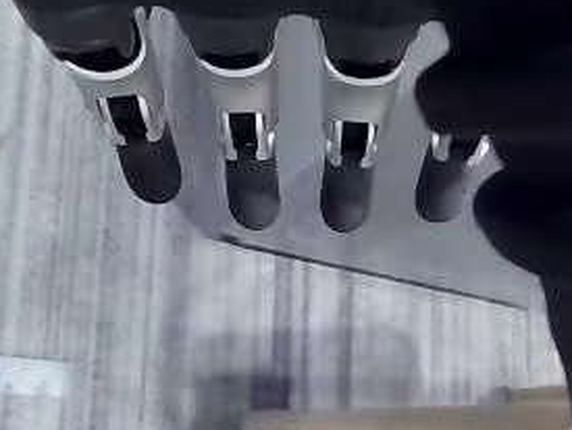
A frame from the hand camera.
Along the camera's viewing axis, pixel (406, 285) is 72.6 centimetres out.
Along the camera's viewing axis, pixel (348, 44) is 12.6 centimetres out.
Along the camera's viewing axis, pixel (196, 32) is 13.6 centimetres out.
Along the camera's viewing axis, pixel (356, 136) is 16.1 centimetres out.
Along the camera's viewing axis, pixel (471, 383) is 72.7 centimetres out.
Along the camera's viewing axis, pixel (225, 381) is 61.3 centimetres out.
